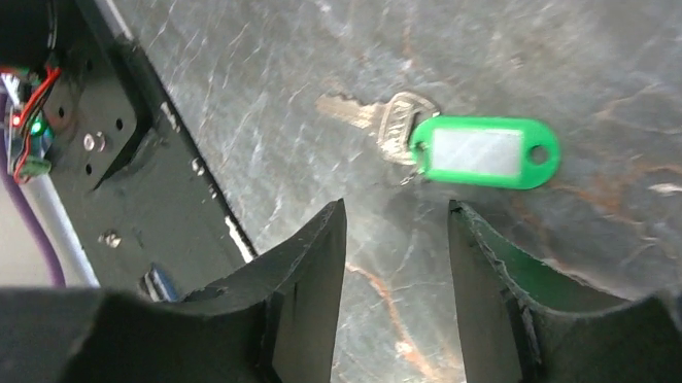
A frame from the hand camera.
> Judging by the image, how wide do you think the green key at <499, 152> is?
2cm
> The green key at <499, 152>, length end to end?
5cm
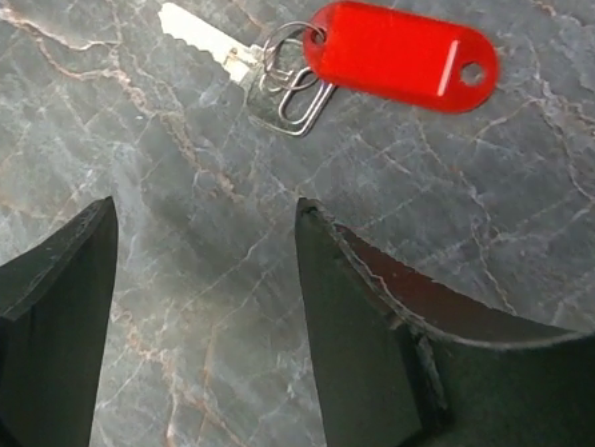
> Judging by the image, how wide do you think the red-headed key at <392, 54> is?
2cm
> The red-headed key at <392, 54>, length end to end?
5cm
